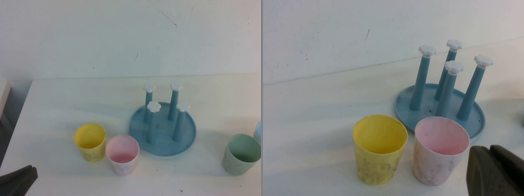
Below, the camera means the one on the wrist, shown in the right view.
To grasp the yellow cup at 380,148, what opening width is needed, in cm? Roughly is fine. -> Maybe 7cm.
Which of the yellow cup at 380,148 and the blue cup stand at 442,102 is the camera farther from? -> The blue cup stand is further.
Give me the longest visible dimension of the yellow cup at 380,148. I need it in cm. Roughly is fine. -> Maybe 10cm.
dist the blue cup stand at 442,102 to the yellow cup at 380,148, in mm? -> Approximately 156mm.
